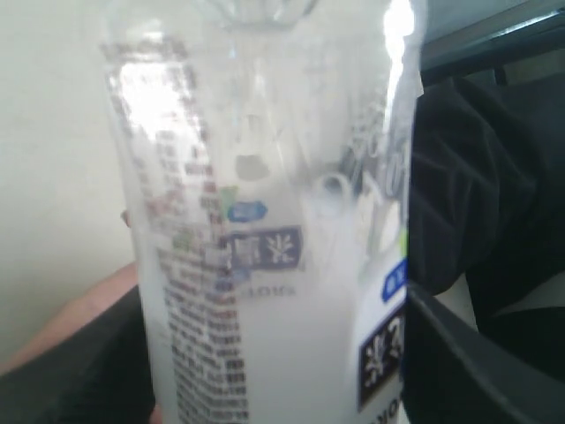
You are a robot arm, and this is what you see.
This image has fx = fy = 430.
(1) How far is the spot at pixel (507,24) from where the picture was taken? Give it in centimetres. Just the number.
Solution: 109
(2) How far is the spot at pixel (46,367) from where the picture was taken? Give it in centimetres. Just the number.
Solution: 7
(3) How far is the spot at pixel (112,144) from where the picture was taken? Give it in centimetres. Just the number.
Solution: 23
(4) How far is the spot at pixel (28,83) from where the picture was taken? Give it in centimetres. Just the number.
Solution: 21
